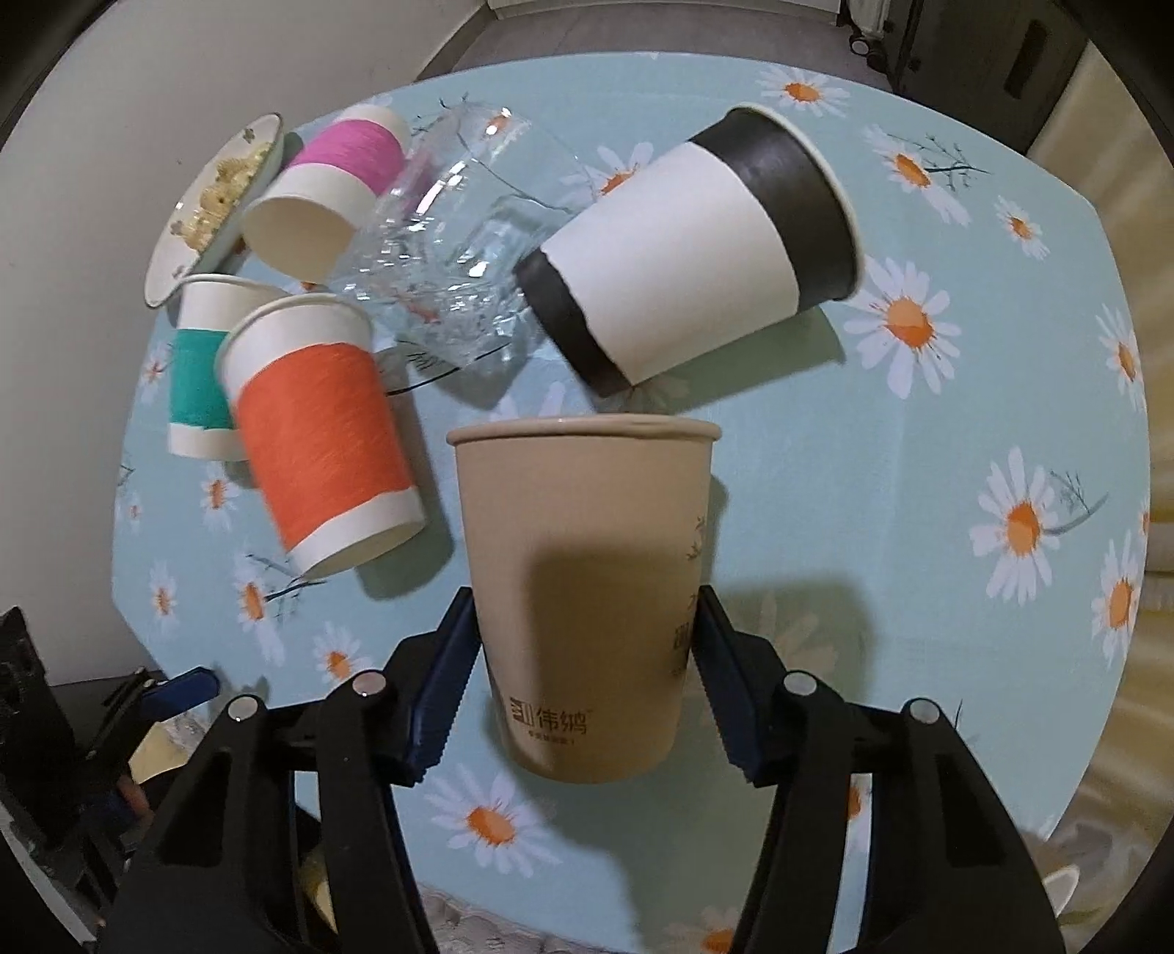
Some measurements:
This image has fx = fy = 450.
**In a horizontally flipped copy of this photo, which side would the teal-sleeved cup at (202, 428) be on compared with the brown paper cup at (585, 514), left or right? Answer in JSON.**
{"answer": "right"}

**If pixel rows were numbered from the bottom of the photo upward, which of the orange-sleeved cup at (295, 369) or the brown paper cup at (585, 514) would sit on a higher-numbered row? Answer in JSON.**
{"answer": "the orange-sleeved cup"}

**Would the orange-sleeved cup at (295, 369) have to move rightward in the picture to reach its centre? Answer in JSON.**
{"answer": "yes"}

**Considering only the orange-sleeved cup at (295, 369) and the brown paper cup at (585, 514), is the orange-sleeved cup at (295, 369) in the background or the foreground? Answer in JSON.**
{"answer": "the background"}

**If a sensor reports each object's distance from the lens in meters, which reading would be lower, the teal-sleeved cup at (202, 428) or the brown paper cup at (585, 514)? Answer in JSON.**
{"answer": "the brown paper cup"}

**Seen through the back of a slide of this image, which side holds the orange-sleeved cup at (295, 369), left or right? Answer in JSON.**
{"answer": "right"}

